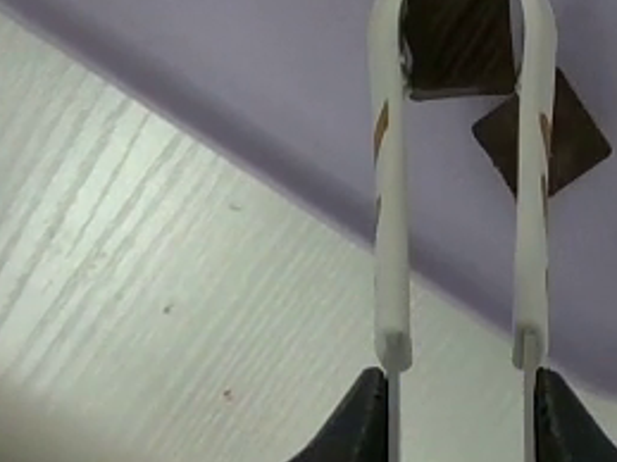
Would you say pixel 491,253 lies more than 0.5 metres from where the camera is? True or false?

false

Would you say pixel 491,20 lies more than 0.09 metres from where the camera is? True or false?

true

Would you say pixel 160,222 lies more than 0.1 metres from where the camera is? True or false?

true

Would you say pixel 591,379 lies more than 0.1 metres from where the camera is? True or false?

true

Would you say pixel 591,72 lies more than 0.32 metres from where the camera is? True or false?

false

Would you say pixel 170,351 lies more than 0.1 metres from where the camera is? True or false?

true

